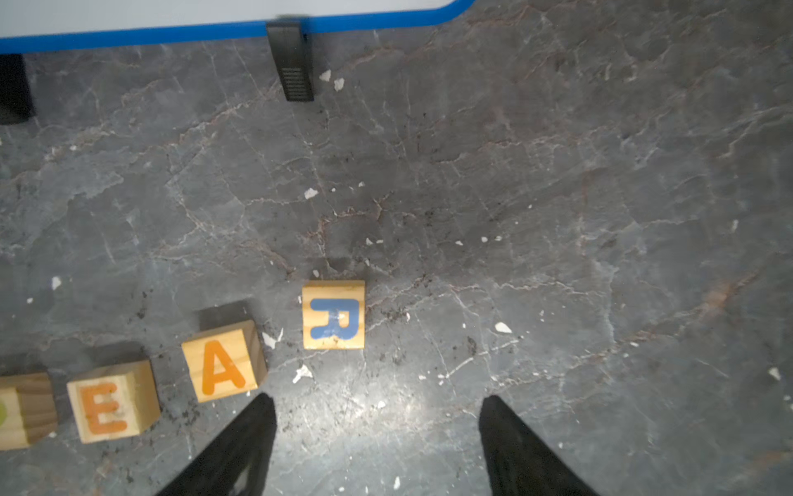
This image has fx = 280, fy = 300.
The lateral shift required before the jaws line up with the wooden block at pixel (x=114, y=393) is 13.0 cm to the left.
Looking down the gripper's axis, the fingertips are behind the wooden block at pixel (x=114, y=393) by 2.7 cm.
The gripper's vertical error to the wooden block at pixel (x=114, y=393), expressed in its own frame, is 3.0 cm down.
